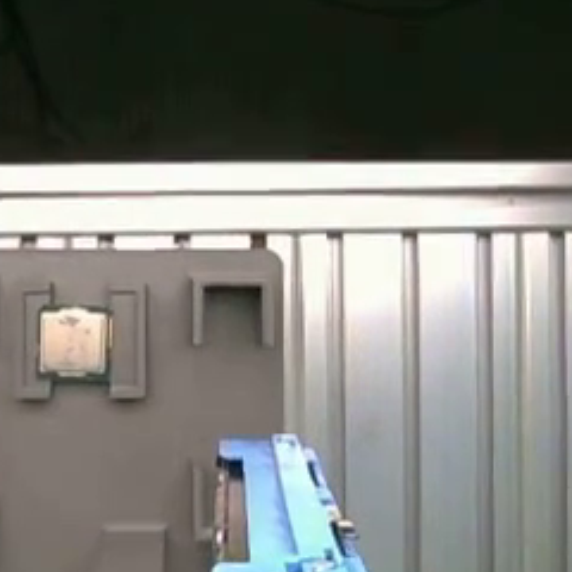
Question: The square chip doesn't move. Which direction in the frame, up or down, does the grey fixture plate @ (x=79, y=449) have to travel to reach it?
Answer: up

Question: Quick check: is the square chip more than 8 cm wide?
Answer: no

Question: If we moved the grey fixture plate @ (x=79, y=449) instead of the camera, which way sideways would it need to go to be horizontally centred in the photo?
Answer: right

